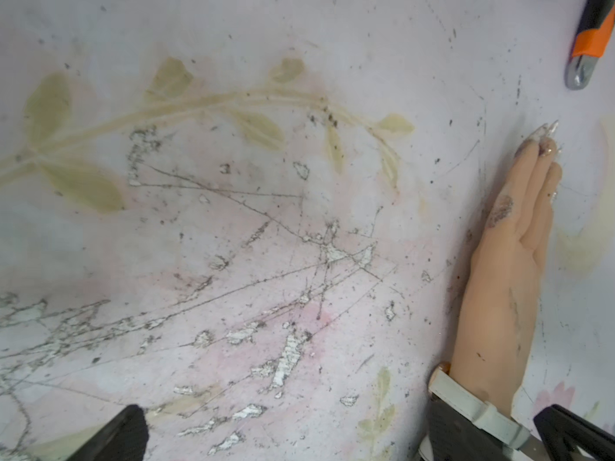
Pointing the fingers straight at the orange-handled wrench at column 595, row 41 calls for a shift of 24.5cm right and 12.5cm up.
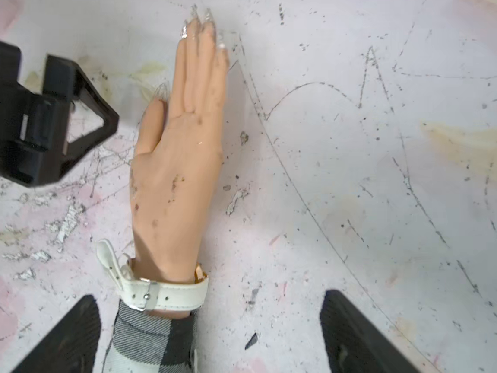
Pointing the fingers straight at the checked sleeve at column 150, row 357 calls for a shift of 3.4cm left and 9.4cm down.
